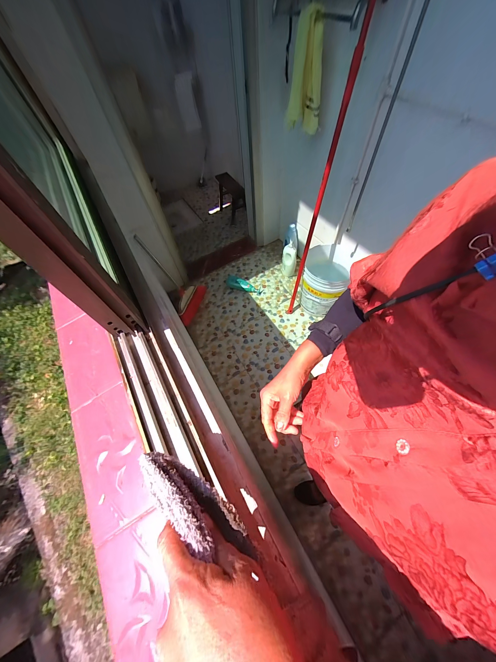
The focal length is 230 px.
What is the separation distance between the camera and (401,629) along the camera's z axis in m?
0.88

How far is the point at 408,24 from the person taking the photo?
0.73 meters

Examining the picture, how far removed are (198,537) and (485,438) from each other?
0.22 meters

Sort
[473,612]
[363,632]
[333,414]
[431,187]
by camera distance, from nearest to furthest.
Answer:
[473,612] → [333,414] → [363,632] → [431,187]

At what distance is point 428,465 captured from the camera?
0.17m

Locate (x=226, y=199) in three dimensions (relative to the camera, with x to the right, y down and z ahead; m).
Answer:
(-0.224, -1.377, 2.394)

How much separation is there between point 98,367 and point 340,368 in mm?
419

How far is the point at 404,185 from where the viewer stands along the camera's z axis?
3.381 ft

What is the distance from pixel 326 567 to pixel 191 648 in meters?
1.20

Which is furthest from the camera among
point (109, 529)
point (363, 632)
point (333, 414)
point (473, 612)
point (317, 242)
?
point (317, 242)

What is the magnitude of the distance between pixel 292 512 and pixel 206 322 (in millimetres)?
1190

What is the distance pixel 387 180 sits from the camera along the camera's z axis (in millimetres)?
1008

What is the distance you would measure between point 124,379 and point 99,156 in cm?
134.8

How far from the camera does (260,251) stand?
197.2 cm

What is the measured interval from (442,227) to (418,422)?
170 mm

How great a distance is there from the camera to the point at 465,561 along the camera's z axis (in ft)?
0.52

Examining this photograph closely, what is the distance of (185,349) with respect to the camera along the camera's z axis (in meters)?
1.48

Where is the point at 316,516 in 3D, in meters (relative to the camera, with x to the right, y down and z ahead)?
(0.314, 0.847, 1.041)

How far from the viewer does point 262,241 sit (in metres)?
2.05

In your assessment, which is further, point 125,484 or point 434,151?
point 434,151

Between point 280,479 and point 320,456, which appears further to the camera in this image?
point 280,479

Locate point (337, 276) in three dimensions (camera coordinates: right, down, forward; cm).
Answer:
(58.0, -35.1, 147.0)
